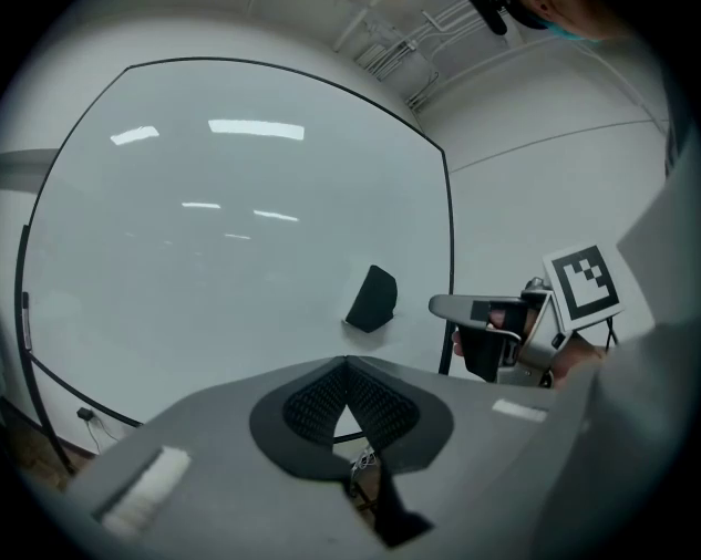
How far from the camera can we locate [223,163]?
201 millimetres

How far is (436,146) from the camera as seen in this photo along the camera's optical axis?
1.553 ft

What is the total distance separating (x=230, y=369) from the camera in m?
0.20

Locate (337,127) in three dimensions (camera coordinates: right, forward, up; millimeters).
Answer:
(-29, 297, 343)

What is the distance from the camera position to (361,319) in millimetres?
269

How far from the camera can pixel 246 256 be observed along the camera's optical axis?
0.22 metres

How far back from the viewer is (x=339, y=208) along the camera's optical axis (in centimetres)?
29.2

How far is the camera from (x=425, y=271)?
0.39 meters

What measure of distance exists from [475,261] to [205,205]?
3.908 ft

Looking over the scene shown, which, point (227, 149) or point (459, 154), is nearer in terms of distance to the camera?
point (227, 149)

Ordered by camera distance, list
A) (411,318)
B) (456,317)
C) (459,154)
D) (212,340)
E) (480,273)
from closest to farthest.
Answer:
1. (456,317)
2. (212,340)
3. (411,318)
4. (480,273)
5. (459,154)

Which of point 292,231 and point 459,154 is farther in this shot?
point 459,154

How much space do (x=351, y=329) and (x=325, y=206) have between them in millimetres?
225

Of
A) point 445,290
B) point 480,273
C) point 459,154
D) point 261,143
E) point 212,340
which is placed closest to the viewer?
point 212,340

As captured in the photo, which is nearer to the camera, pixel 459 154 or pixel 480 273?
pixel 480 273

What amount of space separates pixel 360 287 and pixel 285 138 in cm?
32.0

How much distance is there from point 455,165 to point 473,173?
175 mm

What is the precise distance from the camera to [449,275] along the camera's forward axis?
433 mm

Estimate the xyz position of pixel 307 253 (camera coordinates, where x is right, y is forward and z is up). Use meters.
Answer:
(-0.070, 0.264, 0.042)

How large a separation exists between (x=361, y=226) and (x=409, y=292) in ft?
0.58

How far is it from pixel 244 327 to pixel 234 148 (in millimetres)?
301

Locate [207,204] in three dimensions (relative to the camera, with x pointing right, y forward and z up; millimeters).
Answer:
(-218, 195, 115)

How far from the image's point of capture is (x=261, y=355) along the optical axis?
225 mm
